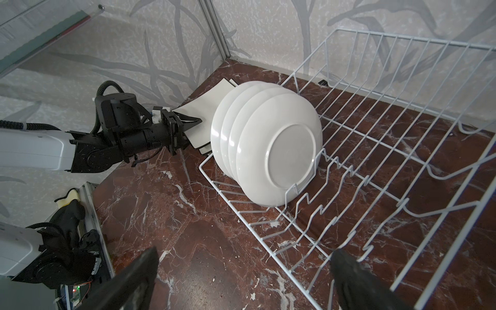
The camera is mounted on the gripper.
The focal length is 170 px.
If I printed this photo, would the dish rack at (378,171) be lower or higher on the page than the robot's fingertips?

Higher.

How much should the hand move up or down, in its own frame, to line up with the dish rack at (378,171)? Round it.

4 inches down.

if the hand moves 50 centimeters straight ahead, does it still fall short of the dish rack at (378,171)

No.

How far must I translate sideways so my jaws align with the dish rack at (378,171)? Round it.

11 inches right.

